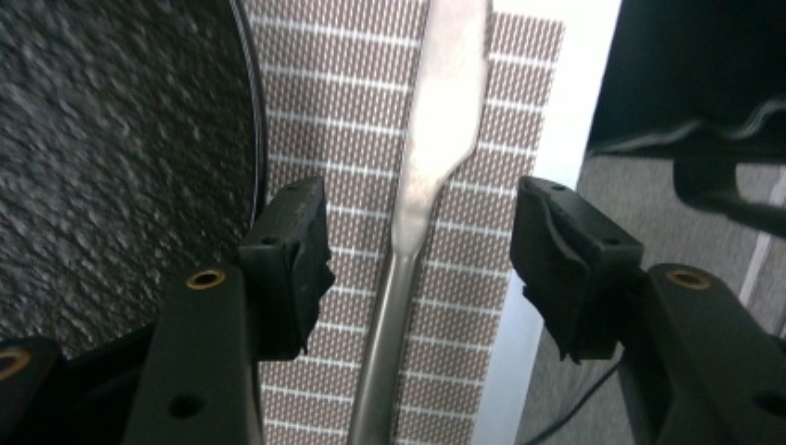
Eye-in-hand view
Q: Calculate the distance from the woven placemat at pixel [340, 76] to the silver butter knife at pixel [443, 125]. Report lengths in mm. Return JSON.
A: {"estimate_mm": 34}
